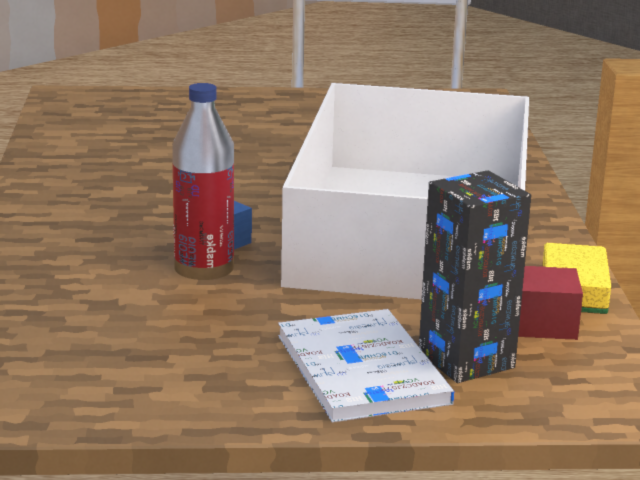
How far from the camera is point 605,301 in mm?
1541

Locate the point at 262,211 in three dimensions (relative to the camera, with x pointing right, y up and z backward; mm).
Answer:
(-72, 36, -1786)

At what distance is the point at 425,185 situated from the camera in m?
1.873

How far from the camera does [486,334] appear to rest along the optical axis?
1.394 metres

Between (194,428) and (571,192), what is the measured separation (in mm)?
2931

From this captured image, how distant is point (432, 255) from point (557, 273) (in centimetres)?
18.5

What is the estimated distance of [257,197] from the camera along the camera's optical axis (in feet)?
5.998

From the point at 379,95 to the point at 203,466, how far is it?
73.0 centimetres

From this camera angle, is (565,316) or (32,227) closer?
(565,316)

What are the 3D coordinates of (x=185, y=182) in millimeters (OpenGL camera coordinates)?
(-147, 63, -1557)

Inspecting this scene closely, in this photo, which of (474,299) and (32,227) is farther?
(32,227)

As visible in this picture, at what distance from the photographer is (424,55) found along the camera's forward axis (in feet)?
17.484

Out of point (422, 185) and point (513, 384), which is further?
point (422, 185)

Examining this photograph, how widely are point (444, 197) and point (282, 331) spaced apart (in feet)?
0.773

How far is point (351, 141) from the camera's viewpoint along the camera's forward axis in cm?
190.8

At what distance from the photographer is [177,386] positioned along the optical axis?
1381 millimetres

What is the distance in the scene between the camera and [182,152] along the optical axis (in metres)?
1.545
